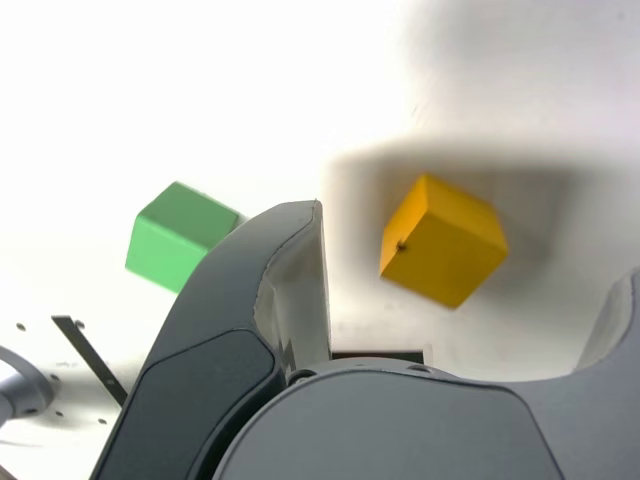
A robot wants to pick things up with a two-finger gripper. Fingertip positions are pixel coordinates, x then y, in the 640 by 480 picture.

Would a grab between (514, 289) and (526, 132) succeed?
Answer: No

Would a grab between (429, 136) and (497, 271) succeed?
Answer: Yes

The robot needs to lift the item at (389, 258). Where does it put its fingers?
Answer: [[349, 230], [530, 222]]

